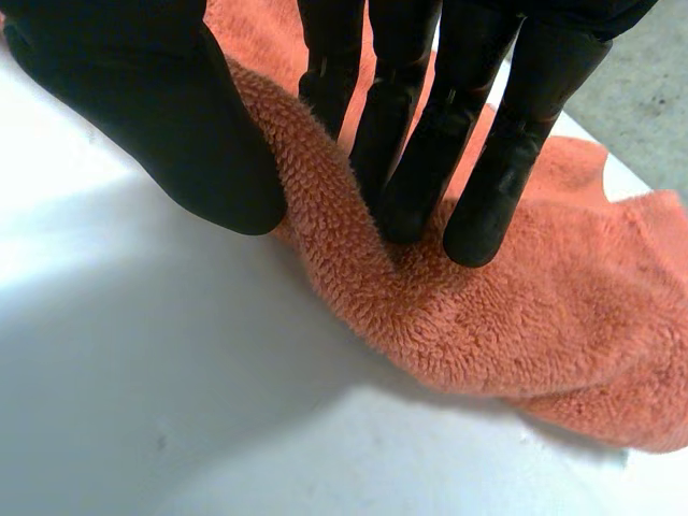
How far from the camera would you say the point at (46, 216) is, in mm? 104 mm
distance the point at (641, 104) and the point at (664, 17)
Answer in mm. 96 mm
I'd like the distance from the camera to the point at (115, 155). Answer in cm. 12.2 cm
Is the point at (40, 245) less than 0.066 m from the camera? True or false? False
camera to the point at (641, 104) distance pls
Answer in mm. 528 mm
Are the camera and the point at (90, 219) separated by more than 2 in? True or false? True
